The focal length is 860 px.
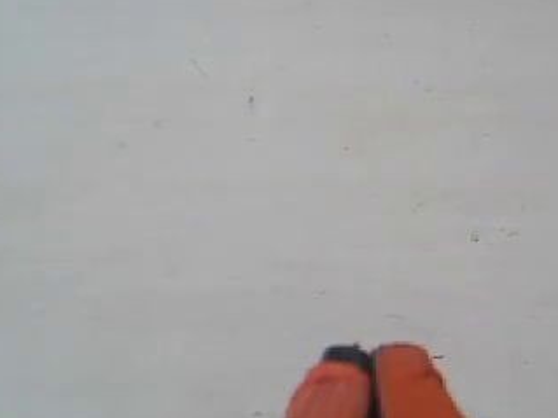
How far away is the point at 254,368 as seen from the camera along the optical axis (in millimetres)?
356

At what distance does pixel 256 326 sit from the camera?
37.5 centimetres

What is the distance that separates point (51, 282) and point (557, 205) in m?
0.24

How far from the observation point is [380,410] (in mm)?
99

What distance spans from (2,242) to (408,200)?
0.20m

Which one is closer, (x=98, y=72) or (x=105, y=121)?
(x=105, y=121)

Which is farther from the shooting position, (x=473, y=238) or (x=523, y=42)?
(x=523, y=42)

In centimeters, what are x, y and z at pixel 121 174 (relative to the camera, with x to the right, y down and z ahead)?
(-8.4, -1.9, 47.6)

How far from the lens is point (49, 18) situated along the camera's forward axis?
64.6 centimetres

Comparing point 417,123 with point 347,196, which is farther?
point 417,123

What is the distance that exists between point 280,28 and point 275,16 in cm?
2.1

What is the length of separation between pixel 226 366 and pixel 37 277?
4.32 inches

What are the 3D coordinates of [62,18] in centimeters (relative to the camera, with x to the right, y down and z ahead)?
(-15.5, -13.8, 64.5)

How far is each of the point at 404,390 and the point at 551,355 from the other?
0.868ft

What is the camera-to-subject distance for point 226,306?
38.6cm

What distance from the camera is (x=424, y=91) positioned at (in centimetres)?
52.2

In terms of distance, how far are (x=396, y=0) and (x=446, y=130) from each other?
0.602 feet

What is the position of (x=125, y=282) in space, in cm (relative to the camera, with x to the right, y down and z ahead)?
(-6.9, 3.3, 40.5)

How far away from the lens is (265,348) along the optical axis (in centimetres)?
36.3

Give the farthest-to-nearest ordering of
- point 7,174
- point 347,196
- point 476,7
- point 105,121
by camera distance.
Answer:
point 476,7 → point 105,121 → point 7,174 → point 347,196

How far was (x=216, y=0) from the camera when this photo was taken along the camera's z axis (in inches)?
25.71

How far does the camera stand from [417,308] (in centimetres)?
37.3

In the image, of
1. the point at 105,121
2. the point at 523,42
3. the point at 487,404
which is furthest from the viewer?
the point at 523,42
